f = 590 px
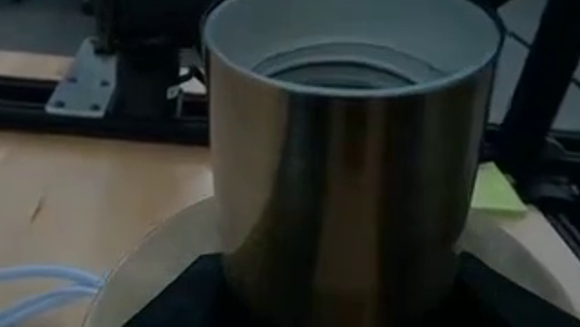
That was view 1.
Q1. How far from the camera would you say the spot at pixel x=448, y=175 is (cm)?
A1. ~7.3cm

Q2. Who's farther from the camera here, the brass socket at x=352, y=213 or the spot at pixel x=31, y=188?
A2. the spot at pixel x=31, y=188

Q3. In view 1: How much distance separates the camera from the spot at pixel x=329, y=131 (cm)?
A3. ~6.7cm

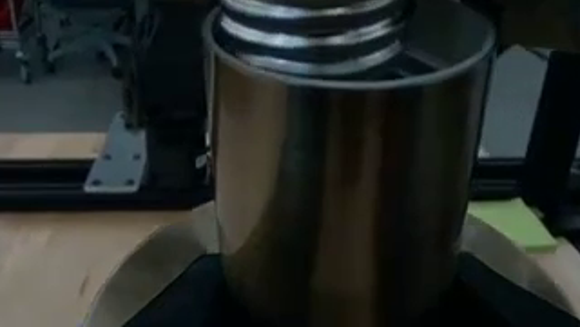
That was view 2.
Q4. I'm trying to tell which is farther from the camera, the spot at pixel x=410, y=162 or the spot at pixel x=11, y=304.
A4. the spot at pixel x=11, y=304

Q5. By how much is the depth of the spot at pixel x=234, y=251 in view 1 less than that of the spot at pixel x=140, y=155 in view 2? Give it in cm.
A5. 51.0cm

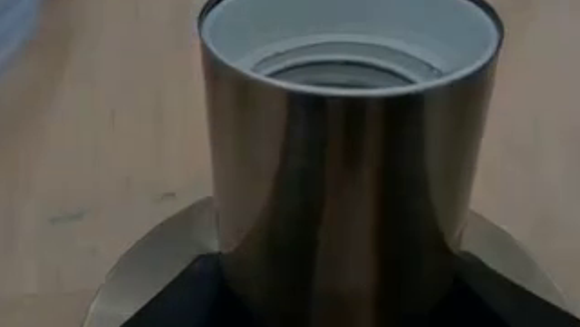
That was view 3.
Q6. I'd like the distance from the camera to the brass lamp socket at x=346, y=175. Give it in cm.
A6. ~6.7cm

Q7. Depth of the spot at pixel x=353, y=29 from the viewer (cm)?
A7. ~8.5cm

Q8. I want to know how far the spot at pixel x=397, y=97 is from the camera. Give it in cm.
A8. ~6.2cm

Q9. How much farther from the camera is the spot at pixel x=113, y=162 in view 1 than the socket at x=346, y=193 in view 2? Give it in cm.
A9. 41.8cm

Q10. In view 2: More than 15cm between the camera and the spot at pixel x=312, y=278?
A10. no

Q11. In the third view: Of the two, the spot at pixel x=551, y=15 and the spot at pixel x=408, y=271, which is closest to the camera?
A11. the spot at pixel x=408, y=271

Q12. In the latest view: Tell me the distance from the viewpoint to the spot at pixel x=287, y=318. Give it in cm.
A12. ~8.0cm

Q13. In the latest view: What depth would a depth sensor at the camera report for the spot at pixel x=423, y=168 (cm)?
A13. ~6.9cm

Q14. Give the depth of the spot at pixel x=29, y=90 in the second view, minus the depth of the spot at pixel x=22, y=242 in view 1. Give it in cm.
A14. 274.1cm

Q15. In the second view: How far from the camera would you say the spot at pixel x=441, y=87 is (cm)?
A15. ~6.7cm

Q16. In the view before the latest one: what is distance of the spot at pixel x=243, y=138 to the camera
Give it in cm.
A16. ~7.3cm

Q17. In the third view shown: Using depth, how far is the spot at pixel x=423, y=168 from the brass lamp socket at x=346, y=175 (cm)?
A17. ~0.9cm

